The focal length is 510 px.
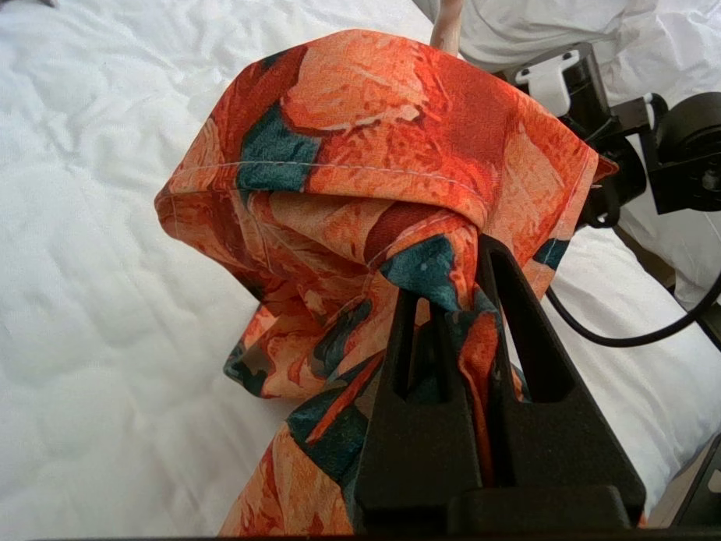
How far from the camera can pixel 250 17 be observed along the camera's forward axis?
27.01 inches

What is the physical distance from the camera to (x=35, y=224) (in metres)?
0.474

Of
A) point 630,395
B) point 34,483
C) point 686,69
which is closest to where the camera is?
point 34,483

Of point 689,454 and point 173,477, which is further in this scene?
point 689,454

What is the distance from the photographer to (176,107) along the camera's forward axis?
587 millimetres

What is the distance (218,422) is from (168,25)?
1.620ft

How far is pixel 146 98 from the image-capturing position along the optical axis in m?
0.586

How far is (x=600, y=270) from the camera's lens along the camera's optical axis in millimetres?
634

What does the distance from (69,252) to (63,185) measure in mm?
75

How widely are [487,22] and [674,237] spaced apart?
2.324 feet

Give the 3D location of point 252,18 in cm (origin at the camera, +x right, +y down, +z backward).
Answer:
(-14.0, -33.4, -68.7)

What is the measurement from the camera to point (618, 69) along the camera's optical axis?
3.138ft

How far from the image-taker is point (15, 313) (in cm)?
42.6

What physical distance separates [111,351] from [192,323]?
0.065m

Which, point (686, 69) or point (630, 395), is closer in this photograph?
point (630, 395)

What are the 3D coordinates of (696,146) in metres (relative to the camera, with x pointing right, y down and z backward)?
(0.217, -0.081, -0.305)

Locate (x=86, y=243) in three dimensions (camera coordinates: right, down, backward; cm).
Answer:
(-24.4, -2.4, -47.9)

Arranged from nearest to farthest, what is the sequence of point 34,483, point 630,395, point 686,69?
point 34,483 < point 630,395 < point 686,69

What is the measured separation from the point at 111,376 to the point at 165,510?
0.112m

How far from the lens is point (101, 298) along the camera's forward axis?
0.457 m

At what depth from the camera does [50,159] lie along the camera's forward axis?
0.517 meters

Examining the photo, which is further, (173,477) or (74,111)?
(74,111)

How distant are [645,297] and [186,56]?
2.129ft
